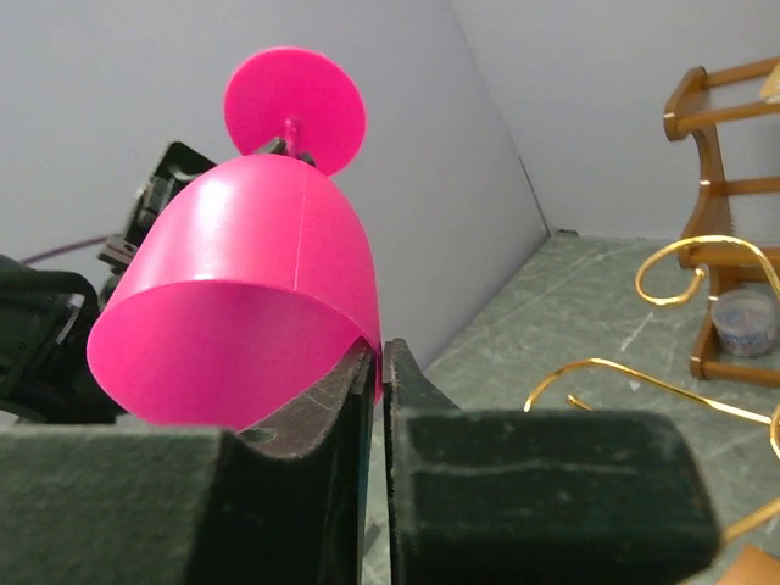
Query: What's the distance from the claw tips to the bowl at 244,317? [metres]
Result: 0.045m
